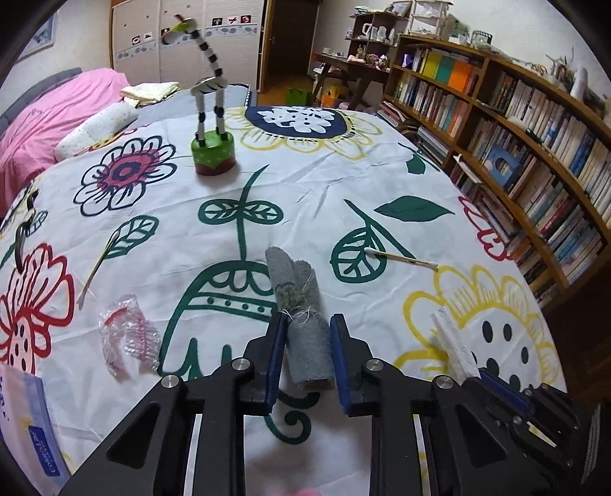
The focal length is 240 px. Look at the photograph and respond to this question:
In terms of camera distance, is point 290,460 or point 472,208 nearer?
point 290,460

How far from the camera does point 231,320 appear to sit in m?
0.14

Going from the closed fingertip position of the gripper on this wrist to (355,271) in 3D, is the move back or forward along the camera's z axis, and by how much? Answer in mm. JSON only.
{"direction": "forward", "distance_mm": 40}

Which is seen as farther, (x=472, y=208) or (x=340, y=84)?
(x=340, y=84)

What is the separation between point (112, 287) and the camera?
128 millimetres

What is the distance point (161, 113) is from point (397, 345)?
1825mm

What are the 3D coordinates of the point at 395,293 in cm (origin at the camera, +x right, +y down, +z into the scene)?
(6.6, 2.6, 16.4)

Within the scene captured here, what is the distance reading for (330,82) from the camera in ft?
6.91

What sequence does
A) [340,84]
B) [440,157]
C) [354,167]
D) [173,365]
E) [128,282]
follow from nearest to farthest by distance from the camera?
[173,365] < [128,282] < [354,167] < [440,157] < [340,84]

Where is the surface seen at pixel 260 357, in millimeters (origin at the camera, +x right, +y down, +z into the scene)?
(-17, 37, 81)

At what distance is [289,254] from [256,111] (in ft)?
0.90

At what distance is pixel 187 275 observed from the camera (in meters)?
0.15

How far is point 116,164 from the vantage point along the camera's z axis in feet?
0.69

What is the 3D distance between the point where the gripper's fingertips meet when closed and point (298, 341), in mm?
25

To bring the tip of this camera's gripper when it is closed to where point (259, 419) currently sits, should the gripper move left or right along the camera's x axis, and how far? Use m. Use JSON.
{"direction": "left", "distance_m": 0.025}

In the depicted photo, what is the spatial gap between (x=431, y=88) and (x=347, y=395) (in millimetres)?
1522

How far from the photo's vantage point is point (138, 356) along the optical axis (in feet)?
0.34

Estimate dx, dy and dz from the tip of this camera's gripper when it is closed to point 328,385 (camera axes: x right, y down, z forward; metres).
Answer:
(0.011, 0.027, -0.028)

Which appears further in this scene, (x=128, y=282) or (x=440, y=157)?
(x=440, y=157)

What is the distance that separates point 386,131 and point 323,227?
0.28 m

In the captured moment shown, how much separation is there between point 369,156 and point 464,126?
0.91 meters

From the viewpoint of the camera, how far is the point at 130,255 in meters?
0.14

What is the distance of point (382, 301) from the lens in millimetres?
159

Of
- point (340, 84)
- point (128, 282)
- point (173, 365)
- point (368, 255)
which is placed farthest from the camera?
point (340, 84)

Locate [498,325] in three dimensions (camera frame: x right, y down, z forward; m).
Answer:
(0.180, 0.062, 0.159)

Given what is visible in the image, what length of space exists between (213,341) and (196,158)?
0.567 feet

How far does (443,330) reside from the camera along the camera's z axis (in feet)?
0.43
